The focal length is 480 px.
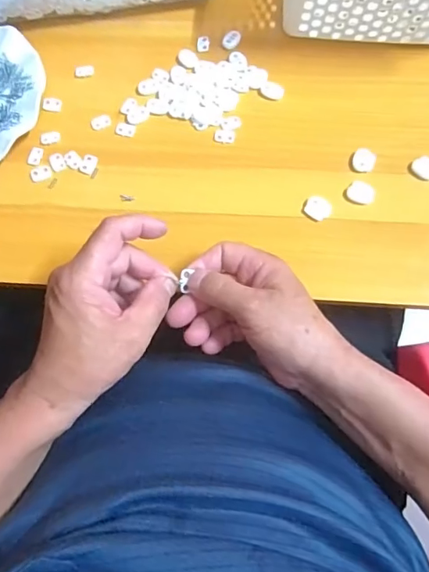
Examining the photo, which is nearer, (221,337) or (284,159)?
(221,337)

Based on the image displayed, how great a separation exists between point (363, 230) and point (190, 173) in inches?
6.56

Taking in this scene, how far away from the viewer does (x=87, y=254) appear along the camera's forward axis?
1.020ft

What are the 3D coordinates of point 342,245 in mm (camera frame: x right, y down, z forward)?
(114, -37, 428)

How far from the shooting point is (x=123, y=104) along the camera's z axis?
1.507ft

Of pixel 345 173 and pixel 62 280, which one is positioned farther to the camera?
pixel 345 173

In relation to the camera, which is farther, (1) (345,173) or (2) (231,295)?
(1) (345,173)

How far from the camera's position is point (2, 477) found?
31.2 cm

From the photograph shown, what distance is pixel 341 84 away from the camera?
1.521ft

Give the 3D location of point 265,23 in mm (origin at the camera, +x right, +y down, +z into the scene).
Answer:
(54, -281, 488)

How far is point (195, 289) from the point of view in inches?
14.21

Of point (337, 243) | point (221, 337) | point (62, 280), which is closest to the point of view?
point (62, 280)

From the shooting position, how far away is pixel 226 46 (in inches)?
18.73

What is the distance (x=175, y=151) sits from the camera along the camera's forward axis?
1.467 feet

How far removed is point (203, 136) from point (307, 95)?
111 mm

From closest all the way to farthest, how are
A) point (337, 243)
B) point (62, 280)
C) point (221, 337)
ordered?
point (62, 280)
point (221, 337)
point (337, 243)

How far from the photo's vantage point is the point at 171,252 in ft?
1.401

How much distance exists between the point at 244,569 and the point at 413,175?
35.0cm

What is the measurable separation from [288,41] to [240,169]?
0.161 meters

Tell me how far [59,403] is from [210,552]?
127 millimetres

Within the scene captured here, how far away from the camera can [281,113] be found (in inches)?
17.93

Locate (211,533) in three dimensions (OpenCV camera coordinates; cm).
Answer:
(-0.2, 12.9, 26.3)

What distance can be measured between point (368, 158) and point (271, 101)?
10.9cm
